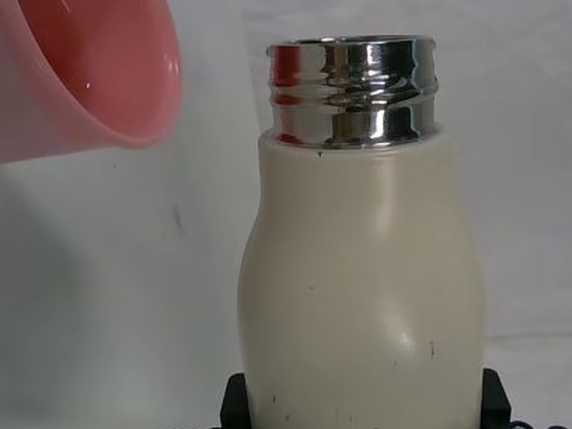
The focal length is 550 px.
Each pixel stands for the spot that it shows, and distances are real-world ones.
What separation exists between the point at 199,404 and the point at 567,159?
365 millimetres

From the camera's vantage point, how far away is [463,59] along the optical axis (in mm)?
494

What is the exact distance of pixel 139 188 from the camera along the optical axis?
26.9 centimetres

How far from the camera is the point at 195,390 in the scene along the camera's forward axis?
28.5cm

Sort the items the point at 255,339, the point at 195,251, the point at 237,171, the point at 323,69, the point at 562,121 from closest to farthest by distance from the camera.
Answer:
the point at 323,69
the point at 255,339
the point at 195,251
the point at 237,171
the point at 562,121

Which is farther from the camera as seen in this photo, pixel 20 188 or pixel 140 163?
pixel 140 163

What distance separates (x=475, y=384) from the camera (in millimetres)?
140

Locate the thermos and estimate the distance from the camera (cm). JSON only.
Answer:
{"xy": [359, 314], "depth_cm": 12.1}

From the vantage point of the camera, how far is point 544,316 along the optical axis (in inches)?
17.97

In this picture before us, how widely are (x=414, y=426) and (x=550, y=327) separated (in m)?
0.382

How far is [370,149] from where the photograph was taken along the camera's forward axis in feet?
0.384

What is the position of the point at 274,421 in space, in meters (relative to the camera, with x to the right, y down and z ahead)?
(-0.003, 0.052, 0.141)

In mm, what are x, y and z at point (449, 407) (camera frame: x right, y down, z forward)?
(41, 48, 134)

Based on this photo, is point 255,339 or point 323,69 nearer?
point 323,69

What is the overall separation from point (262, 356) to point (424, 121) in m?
0.068

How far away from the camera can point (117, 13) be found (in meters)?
0.161

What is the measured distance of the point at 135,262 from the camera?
25.6cm

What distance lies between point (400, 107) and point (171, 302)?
19.2 centimetres

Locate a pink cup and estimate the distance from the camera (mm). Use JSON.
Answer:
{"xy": [23, 34], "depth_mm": 114}
